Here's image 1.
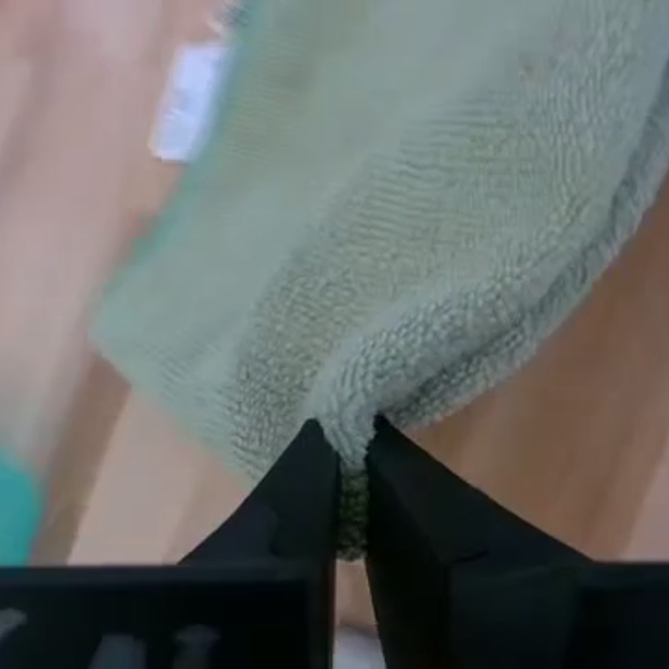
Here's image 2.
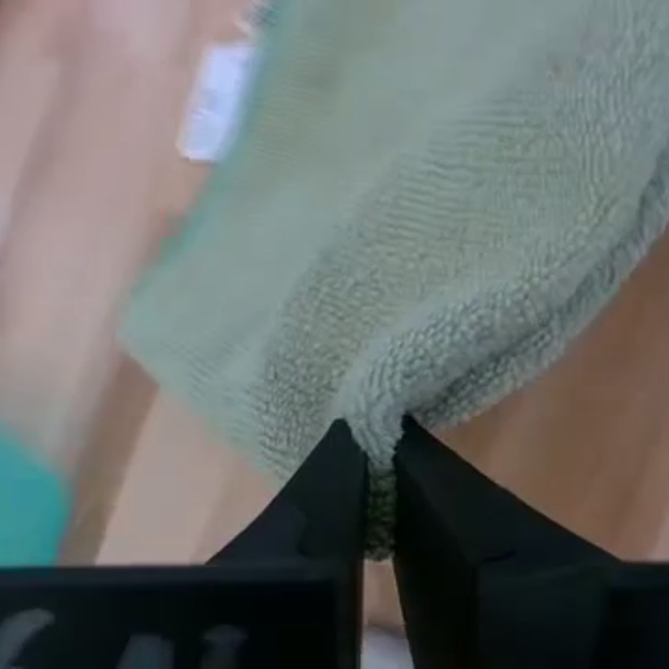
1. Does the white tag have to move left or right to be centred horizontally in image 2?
right
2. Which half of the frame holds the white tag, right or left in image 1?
left
